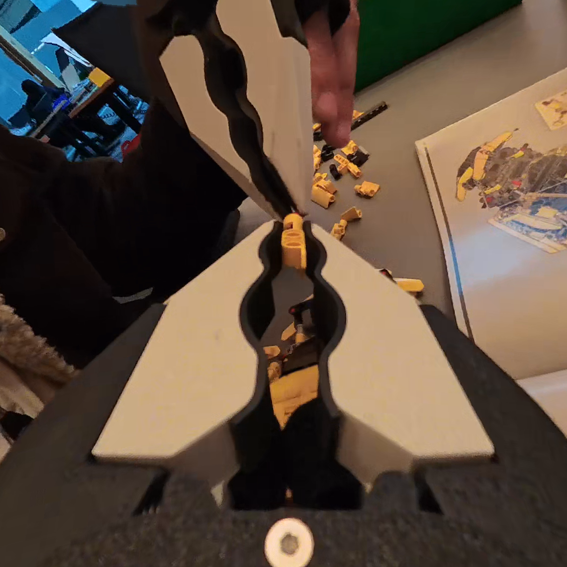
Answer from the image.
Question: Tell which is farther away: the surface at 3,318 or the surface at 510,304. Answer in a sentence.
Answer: My answer is the surface at 3,318.

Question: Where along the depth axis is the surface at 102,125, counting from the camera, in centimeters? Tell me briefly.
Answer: Somewhere near 432.1 centimetres.

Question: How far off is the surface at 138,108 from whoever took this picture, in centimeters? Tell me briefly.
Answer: Approximately 431.6 centimetres.

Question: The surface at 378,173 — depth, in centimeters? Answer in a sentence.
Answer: The depth is 40.1 centimetres.

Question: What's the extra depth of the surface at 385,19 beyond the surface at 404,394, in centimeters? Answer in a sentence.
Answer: My estimate is 37.4 centimetres.

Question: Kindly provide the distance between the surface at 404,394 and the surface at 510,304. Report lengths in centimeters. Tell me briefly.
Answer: Roughly 17.9 centimetres.

